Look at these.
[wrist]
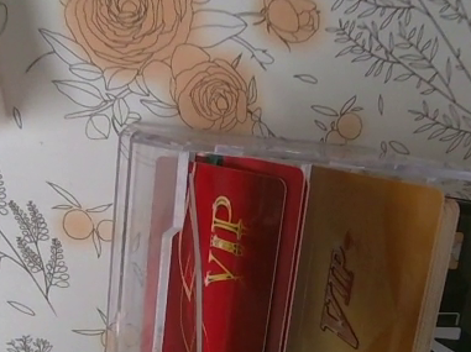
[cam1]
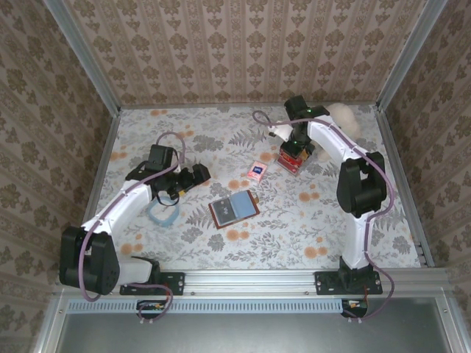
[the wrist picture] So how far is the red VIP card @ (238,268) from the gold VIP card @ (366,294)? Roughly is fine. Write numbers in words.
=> four centimetres
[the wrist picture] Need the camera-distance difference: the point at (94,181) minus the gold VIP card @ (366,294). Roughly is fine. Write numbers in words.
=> three centimetres
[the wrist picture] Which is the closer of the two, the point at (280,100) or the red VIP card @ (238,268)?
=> the red VIP card @ (238,268)
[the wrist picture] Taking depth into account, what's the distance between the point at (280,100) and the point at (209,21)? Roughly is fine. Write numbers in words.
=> four centimetres
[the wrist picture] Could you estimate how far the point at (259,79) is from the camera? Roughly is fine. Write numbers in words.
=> eighteen centimetres
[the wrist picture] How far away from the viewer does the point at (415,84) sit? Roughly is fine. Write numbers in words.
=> nineteen centimetres
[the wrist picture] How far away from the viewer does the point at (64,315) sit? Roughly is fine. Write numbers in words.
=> seventeen centimetres
